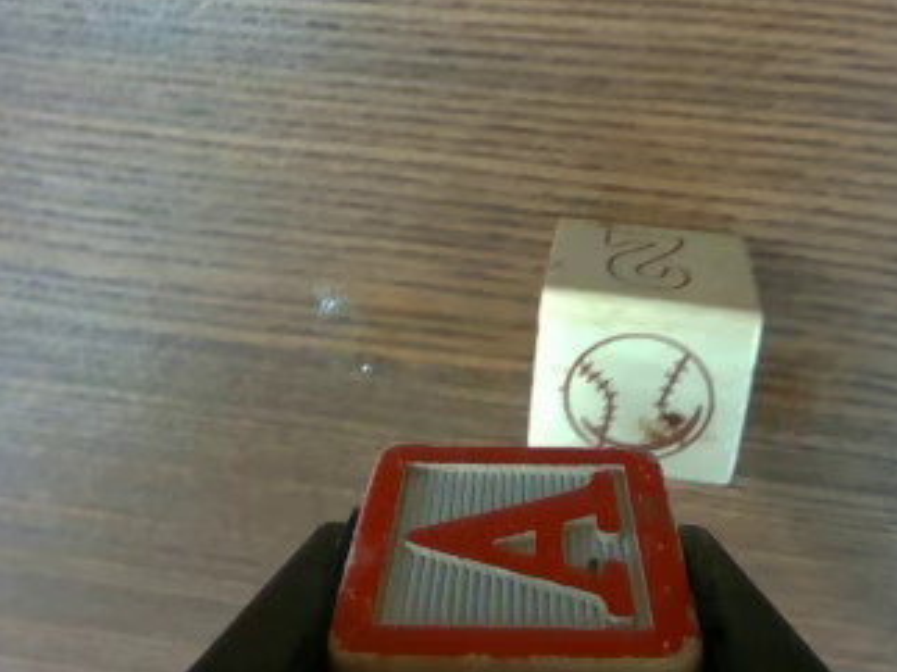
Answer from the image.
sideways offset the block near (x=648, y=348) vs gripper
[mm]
17 mm to the right

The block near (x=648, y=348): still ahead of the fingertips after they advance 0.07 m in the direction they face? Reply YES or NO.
NO

